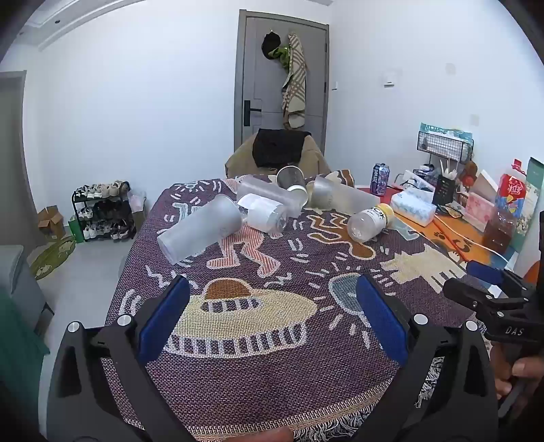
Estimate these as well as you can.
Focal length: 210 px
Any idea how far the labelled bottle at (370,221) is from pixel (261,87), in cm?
172.1

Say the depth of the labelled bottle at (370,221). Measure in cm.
40.2

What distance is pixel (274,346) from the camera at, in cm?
21.6

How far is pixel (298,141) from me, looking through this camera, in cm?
112.1

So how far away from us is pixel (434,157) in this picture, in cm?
83.4

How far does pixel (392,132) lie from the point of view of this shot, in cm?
112.2

